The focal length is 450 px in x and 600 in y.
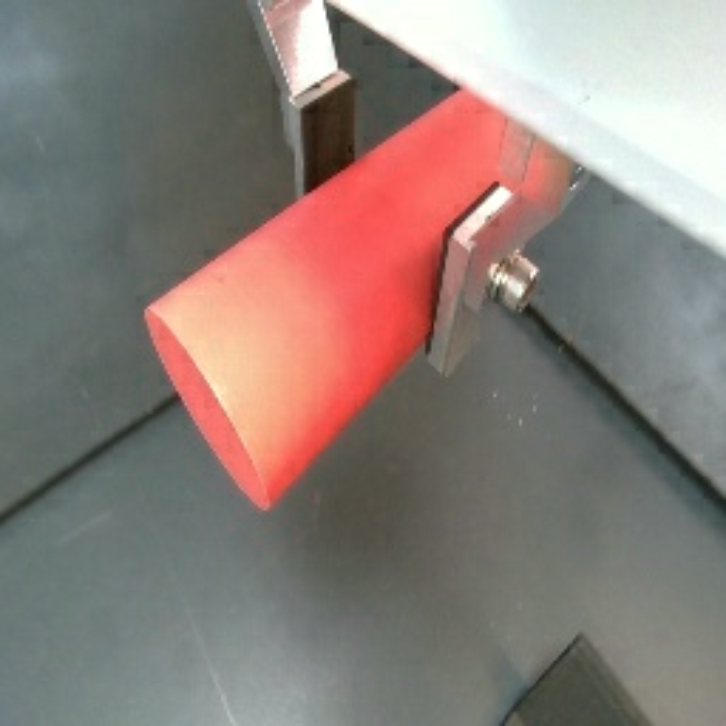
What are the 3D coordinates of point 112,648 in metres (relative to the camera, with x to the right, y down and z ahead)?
(-0.115, 0.100, 0.208)

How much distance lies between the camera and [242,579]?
224 mm

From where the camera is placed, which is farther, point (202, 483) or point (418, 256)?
point (202, 483)

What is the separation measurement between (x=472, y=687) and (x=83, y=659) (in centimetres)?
18.2

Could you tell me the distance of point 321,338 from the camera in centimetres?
12.1

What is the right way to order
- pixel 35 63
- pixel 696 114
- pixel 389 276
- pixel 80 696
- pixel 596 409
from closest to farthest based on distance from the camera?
pixel 696 114, pixel 389 276, pixel 80 696, pixel 35 63, pixel 596 409

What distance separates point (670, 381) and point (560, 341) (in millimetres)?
65

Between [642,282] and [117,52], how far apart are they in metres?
0.315

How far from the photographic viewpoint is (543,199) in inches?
4.40

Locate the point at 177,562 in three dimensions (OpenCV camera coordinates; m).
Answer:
(-0.091, 0.076, 0.227)

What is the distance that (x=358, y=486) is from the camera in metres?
0.248

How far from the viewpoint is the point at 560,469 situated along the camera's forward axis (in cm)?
25.5

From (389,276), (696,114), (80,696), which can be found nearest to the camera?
(696,114)

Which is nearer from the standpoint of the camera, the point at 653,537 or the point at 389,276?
the point at 389,276

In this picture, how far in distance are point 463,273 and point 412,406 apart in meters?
0.158

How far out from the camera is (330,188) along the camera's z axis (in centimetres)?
14.7

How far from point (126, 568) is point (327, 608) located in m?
0.104

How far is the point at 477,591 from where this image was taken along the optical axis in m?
0.223

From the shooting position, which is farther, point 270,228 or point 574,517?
point 574,517

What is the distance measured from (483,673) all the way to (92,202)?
26.8 centimetres

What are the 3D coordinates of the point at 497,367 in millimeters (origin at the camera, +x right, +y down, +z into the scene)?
(93, 0, 288)

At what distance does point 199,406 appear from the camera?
12.9 cm

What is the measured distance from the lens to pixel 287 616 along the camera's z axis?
0.217 m
